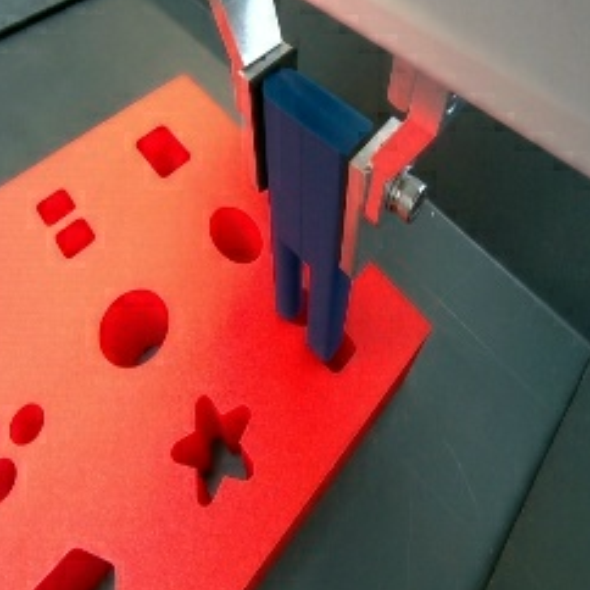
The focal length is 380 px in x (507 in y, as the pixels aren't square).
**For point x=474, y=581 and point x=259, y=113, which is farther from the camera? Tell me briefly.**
Looks like point x=474, y=581.

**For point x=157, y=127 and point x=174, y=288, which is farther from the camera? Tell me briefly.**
Looks like point x=157, y=127.

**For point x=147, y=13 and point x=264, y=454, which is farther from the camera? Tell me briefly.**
Looks like point x=147, y=13.

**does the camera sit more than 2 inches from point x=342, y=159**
yes

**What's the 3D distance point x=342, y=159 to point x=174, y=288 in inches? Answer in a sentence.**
I get 5.0 inches.

